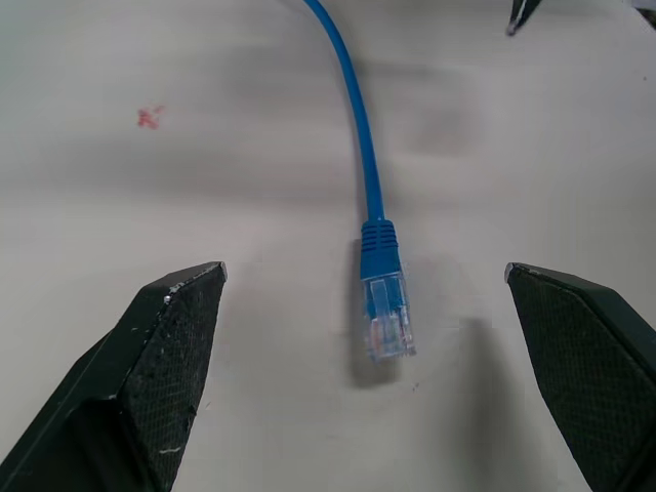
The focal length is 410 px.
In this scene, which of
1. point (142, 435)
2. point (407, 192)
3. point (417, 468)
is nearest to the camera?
point (142, 435)

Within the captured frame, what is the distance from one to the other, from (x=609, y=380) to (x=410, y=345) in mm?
43

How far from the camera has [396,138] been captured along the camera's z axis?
14.1cm

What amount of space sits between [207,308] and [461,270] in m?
0.07

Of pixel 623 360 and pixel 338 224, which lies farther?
pixel 338 224

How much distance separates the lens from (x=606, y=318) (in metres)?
0.07

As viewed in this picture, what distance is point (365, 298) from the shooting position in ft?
0.35

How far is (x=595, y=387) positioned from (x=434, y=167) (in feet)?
0.28

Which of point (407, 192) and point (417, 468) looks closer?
point (417, 468)

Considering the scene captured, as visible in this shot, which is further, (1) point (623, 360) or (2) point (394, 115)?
(2) point (394, 115)

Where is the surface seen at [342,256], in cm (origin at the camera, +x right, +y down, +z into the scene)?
(0.4, 0.3, 11.7)

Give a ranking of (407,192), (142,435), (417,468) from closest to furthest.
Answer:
(142,435), (417,468), (407,192)

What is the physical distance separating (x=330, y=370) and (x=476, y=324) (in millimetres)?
42

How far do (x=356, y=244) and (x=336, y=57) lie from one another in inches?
3.37

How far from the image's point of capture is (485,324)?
110mm

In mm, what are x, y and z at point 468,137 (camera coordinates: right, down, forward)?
(50, -39, 143)

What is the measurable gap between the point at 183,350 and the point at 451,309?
71 millimetres

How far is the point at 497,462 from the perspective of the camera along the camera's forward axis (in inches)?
3.70

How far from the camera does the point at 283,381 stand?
98mm

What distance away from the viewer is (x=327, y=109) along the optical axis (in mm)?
147

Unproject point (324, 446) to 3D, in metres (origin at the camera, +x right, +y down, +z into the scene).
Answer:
(-0.001, 0.046, 0.093)

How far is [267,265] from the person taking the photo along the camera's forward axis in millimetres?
114

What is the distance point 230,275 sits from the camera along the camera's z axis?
0.11 meters
